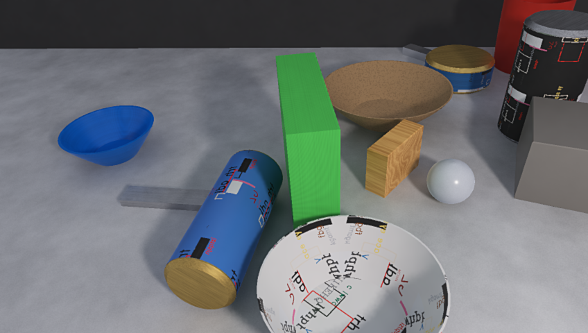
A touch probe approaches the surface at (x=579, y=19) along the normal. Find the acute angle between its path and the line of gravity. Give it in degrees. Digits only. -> 0
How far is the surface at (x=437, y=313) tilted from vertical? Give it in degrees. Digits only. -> 22
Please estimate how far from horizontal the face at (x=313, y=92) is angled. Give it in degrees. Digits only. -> 0
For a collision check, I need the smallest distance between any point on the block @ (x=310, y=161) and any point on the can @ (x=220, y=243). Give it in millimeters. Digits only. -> 4
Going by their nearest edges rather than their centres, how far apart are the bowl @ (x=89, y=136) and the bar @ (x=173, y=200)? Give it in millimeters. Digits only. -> 40
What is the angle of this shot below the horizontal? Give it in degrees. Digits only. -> 37
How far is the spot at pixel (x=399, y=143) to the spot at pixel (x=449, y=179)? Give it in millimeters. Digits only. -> 52
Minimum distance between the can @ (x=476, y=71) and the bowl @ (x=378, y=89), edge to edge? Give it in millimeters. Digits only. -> 26
